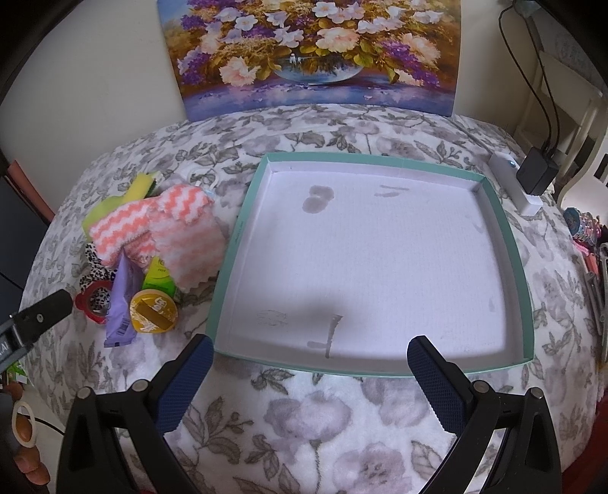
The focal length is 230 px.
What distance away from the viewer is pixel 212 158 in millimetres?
322

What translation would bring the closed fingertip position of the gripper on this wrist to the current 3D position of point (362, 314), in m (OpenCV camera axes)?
(0.045, 0.003, 0.065)

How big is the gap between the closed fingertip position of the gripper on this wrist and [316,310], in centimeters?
7.1

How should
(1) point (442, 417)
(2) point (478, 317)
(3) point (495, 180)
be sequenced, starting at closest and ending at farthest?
(1) point (442, 417) → (2) point (478, 317) → (3) point (495, 180)

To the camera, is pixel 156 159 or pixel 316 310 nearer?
pixel 316 310

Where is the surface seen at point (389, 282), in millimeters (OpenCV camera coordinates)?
(74, 13, 204)

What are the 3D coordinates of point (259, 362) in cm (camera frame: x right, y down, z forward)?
(-3.9, 7.6, 17.4)

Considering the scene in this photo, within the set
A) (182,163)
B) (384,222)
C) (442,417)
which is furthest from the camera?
(182,163)

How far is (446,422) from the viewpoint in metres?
0.06

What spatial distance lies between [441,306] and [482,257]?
86 millimetres

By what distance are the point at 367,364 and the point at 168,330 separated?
19.4 cm

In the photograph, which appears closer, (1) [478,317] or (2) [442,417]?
(2) [442,417]

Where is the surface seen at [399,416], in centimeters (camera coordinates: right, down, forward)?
(7.4, 12.1, 15.2)

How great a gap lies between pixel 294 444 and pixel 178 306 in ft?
0.57

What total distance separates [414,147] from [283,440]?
0.40 metres

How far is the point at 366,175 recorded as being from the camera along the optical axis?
0.27m

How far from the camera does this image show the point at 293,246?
0.23 m

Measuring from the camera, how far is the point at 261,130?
35.4cm

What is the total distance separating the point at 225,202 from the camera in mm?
276

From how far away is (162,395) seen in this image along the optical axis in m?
0.06

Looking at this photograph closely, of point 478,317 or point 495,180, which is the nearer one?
point 478,317

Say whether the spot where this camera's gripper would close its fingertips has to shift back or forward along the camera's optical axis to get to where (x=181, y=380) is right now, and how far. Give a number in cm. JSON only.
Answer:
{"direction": "back", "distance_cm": 5.6}

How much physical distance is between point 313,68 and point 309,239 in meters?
0.36

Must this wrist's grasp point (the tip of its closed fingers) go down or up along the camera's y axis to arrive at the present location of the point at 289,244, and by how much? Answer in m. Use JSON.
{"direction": "up", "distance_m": 0.060}

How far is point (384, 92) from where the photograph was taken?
1.138 feet

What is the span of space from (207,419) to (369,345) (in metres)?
0.16

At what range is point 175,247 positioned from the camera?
0.664 ft
